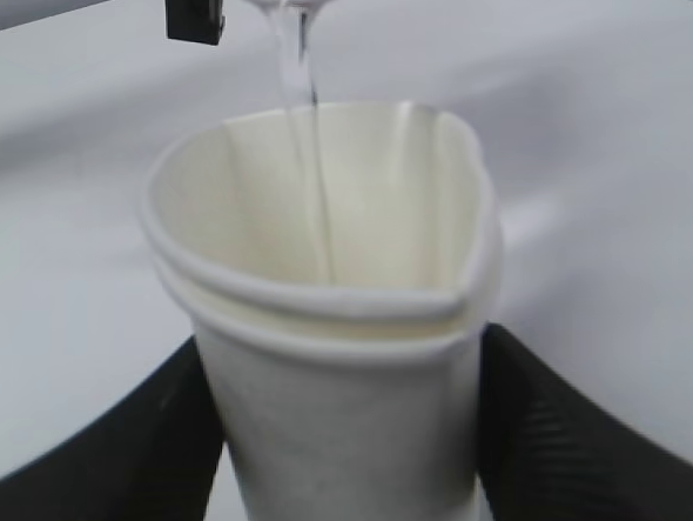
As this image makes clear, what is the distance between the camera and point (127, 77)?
0.463m

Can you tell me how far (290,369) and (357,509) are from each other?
0.029 m

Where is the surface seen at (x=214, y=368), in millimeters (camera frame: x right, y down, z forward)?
(-23, 19, 103)

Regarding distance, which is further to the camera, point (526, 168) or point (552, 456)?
point (526, 168)

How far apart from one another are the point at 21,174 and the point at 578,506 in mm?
392

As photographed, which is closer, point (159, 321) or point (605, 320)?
point (605, 320)

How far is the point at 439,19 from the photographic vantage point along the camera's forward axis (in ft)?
1.505

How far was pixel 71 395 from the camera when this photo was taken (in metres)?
0.235

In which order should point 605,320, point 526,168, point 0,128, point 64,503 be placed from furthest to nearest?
point 0,128
point 526,168
point 605,320
point 64,503

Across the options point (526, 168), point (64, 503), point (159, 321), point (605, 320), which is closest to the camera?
point (64, 503)

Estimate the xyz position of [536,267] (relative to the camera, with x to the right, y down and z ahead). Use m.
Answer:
(0.082, 0.003, 0.248)

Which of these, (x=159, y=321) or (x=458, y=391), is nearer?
(x=458, y=391)

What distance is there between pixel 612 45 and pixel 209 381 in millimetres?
381

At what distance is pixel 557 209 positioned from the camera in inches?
10.73

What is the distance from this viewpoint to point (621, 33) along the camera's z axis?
0.392 meters

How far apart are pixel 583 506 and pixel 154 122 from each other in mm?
387

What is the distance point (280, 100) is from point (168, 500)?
1.129 feet

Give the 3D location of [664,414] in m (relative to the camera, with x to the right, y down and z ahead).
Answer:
(0.105, 0.051, 0.192)

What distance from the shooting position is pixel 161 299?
26.7 cm

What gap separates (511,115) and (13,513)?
326 millimetres

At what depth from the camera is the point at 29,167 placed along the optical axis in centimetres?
37.7

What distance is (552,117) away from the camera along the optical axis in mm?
331

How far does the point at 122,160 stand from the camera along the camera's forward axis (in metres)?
0.366
